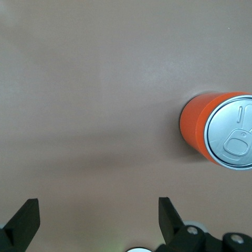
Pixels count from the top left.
the grey lid seen at [229, 131] depth value = 45.6 cm
camera range to the surface at [93, 21] = 61.4 cm
the surface at [155, 119] range from camera = 65.4 cm
the surface at [130, 217] depth estimate = 71.2 cm
the surface at [71, 148] range from camera = 68.3 cm
line length the surface at [71, 148] to the grey lid seen at [229, 131] = 47.4 cm
